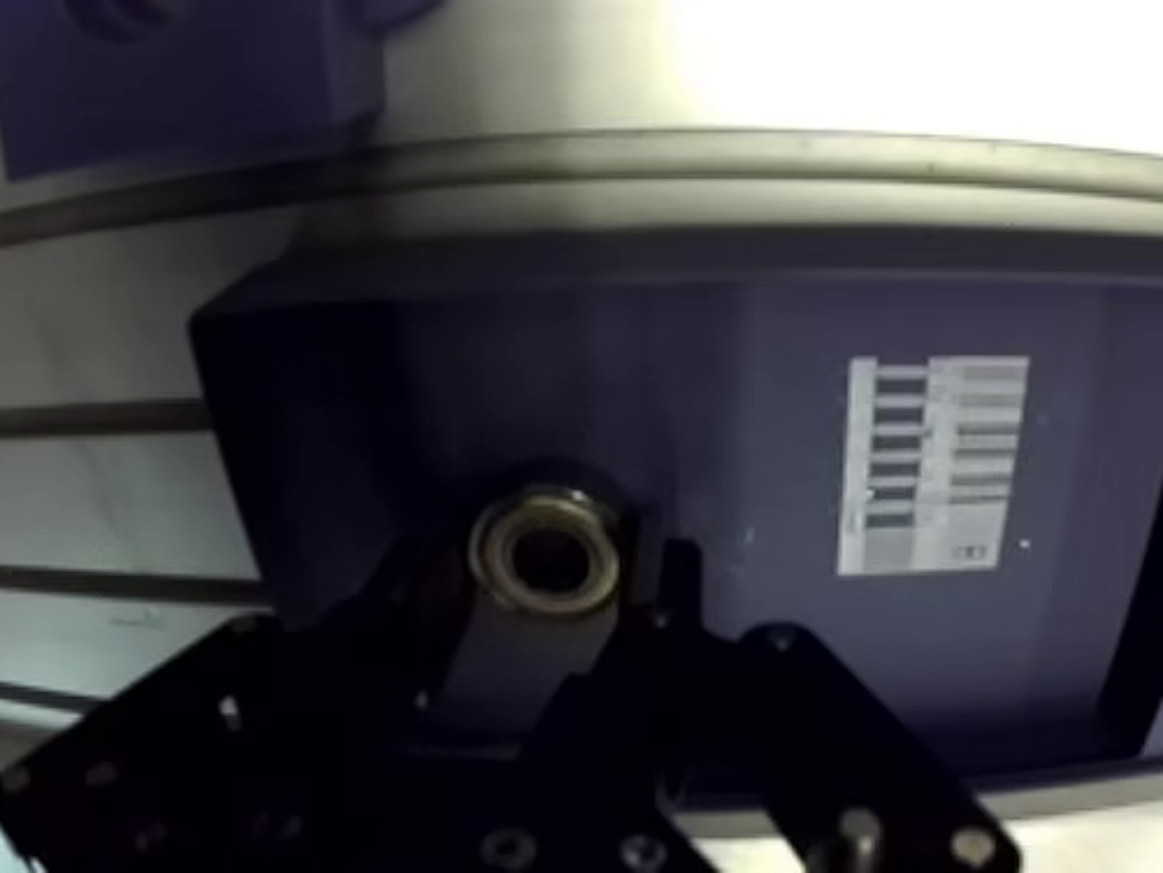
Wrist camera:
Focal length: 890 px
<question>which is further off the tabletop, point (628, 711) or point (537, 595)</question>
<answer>point (628, 711)</answer>
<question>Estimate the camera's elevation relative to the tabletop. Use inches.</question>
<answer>6 inches</answer>
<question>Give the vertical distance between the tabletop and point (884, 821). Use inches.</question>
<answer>4 inches</answer>
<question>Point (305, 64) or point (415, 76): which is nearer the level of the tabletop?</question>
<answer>point (415, 76)</answer>
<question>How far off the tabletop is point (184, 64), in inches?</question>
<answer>1 inch</answer>
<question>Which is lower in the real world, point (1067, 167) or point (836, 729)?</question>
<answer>point (1067, 167)</answer>
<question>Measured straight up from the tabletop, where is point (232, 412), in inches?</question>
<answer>1 inch</answer>
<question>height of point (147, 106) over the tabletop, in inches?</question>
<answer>1 inch</answer>
